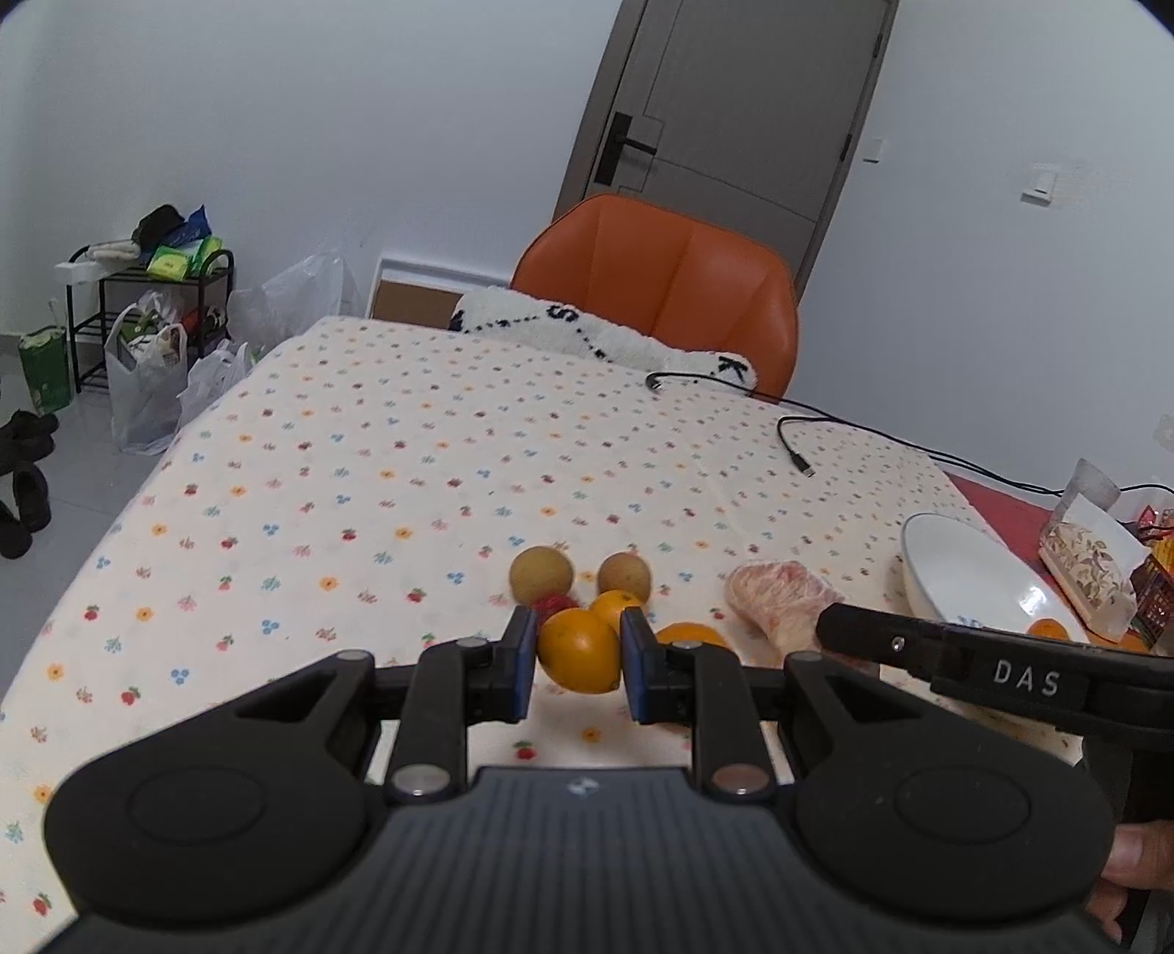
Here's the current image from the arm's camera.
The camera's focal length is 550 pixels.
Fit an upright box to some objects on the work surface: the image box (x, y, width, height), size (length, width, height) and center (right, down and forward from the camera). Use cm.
1. brown round fruit: [509, 547, 65, 59], [2.3, 1.8, 2.3], [-2.0, 4.4, 22.4] cm

